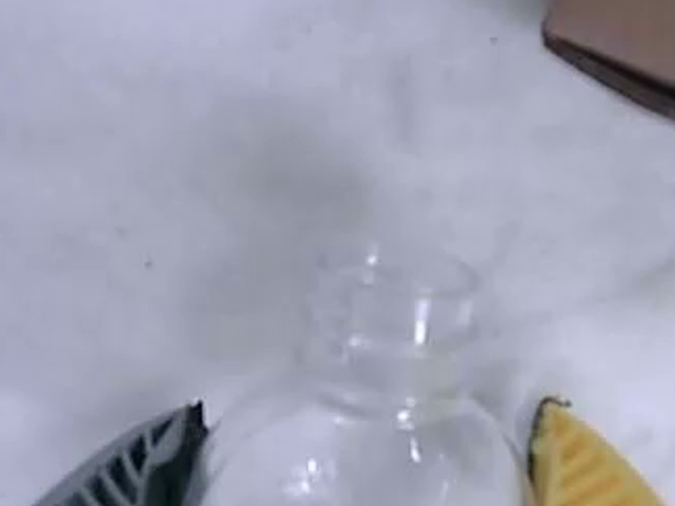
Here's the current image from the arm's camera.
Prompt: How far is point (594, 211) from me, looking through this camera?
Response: It's roughly 122 millimetres from the lens.

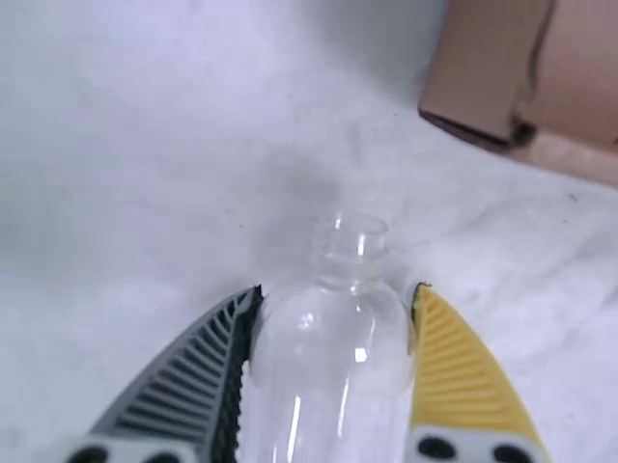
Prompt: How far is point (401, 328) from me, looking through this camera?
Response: It's roughly 119 millimetres from the lens.

